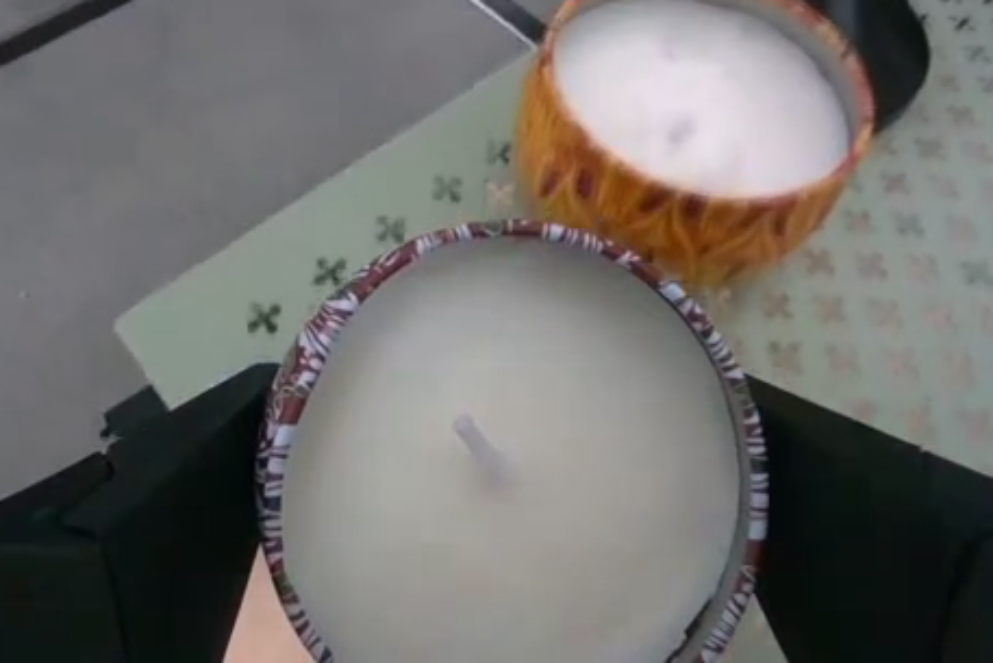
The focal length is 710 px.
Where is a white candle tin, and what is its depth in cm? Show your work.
Pixel: (513, 451)
Opposite edges: (259, 441), (763, 441)
Apparent span = 763 - 259 = 504 px
Physical span: about 6.0 cm
Distance = focal length * physical span / apparent span = 710 * 6.0 / 504 = 8.5 cm
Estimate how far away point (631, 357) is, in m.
0.091
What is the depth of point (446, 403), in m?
0.090
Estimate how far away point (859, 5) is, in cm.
16.6
